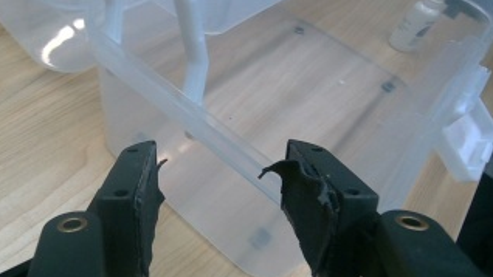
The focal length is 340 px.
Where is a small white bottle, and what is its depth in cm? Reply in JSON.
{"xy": [425, 11], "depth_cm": 37.9}
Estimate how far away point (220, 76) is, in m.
0.326
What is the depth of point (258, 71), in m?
0.340
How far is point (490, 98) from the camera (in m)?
0.390
